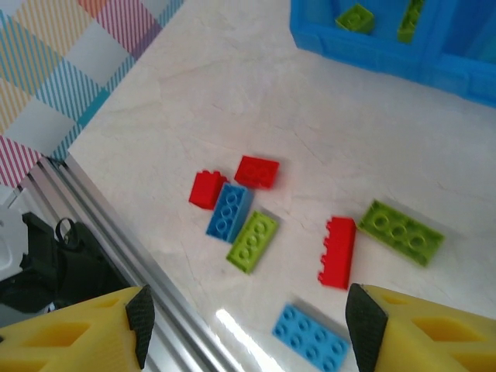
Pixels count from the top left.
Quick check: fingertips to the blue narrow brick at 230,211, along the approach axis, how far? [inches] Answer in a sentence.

The forward offset of the blue narrow brick at 230,211 from the gripper's fingertips along the tool axis is 9.1 inches.

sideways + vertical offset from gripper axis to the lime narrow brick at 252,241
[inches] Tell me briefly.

Move 0.2 inches to the right and 5.0 inches down.

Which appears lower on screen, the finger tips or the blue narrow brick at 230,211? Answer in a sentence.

In the image, the finger tips appear lower than the blue narrow brick at 230,211.

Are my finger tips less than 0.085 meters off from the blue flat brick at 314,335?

No

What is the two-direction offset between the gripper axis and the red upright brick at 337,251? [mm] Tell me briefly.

You'd move 80 millimeters to the right and 97 millimeters down.

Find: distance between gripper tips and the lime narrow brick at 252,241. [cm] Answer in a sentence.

The lime narrow brick at 252,241 lies roughly 24.0 centimeters from the fingertips.

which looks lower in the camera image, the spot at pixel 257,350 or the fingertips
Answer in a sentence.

The spot at pixel 257,350 is lower in the camera image.

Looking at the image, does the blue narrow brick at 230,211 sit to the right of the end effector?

No

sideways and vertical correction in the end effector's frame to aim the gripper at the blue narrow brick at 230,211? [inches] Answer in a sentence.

It's 0.7 inches to the left and 4.2 inches down in the gripper's frame.

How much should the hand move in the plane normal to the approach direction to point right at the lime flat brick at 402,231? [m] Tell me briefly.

Move 0.135 meters to the right and 0.078 meters down.

